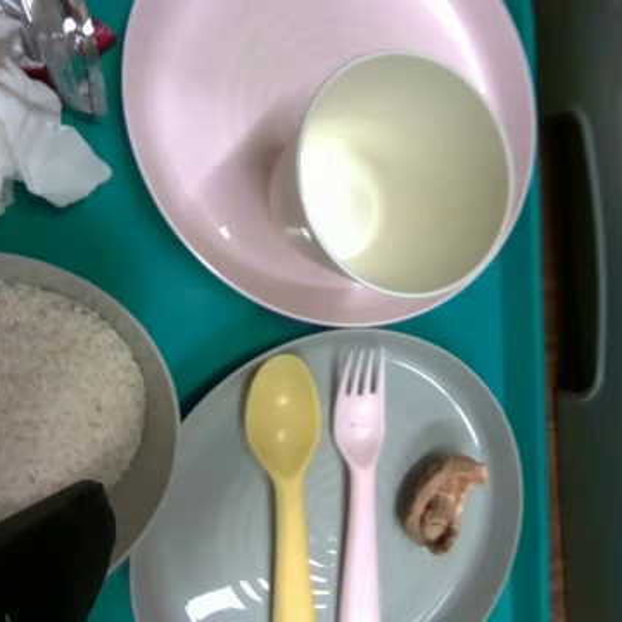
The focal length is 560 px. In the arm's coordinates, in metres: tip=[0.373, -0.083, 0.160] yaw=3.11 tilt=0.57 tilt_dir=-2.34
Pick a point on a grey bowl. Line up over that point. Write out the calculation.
Grey bowl: pixel (154, 453)
Where the gripper would land: (234, 375)
Offset right in the picture ≈ -0.031 m
Offset up in the picture ≈ -0.026 m
Picture right, in the arm's axes = (cos(yaw), sin(yaw)) = (cos(3.11), sin(3.11)) = (-1.000, 0.032)
Picture up, in the arm's axes = (-sin(yaw), cos(yaw)) = (-0.032, -1.000)
Move = offset right × picture right + offset up × picture up = -0.031 × (-1.000, 0.032) + (-0.026) × (-0.032, -1.000) = (0.032, 0.025) m
New position = tip + move = (0.373, -0.083) + (0.032, 0.025) = (0.405, -0.058) m
Distance to move = √(0.032² + 0.025²) = 0.041 m
Lined up before moving (within 0.02 m)? 0.041 ≥ 0.02, so no
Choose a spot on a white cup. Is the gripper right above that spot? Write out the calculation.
White cup: pixel (399, 170)
Where the gripper would land: (234, 375)
Offset right in the picture ≈ 0.071 m
Offset up in the picture ≈ 0.090 m
Picture right, in the arm's axes = (cos(yaw), sin(yaw)) = (cos(3.11), sin(3.11)) = (-1.000, 0.032)
Picture up, in the arm's axes = (-sin(yaw), cos(yaw)) = (-0.032, -1.000)
Move = offset right × picture right + offset up × picture up = 0.071 × (-1.000, 0.032) + 0.090 × (-0.032, -1.000) = (-0.074, -0.088) m
New position = tip + move = (0.373, -0.083) + (-0.074, -0.088) = (0.299, -0.171) m
Distance to move = √((-0.074)² + (-0.088)²) = 0.115 m
Lined up (within 0.02 m)? 0.115 ≥ 0.02, so no
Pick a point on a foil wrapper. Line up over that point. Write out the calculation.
Foil wrapper: pixel (52, 26)
Where the gripper would land: (234, 375)
Offset right in the picture ≈ -0.062 m
Offset up in the picture ≈ 0.120 m
Picture right, in the arm's axes = (cos(yaw), sin(yaw)) = (cos(3.11), sin(3.11)) = (-1.000, 0.032)
Picture up, in the arm's axes = (-sin(yaw), cos(yaw)) = (-0.032, -1.000)
Move = offset right × picture right + offset up × picture up = -0.062 × (-1.000, 0.032) + 0.120 × (-0.032, -1.000) = (0.058, -0.122) m
New position = tip + move = (0.373, -0.083) + (0.058, -0.122) = (0.431, -0.205) m
Distance to move = √(0.058² + (-0.122)²) = 0.135 m
Lined up before moving (within 0.02 m)? 0.135 ≥ 0.02, so no
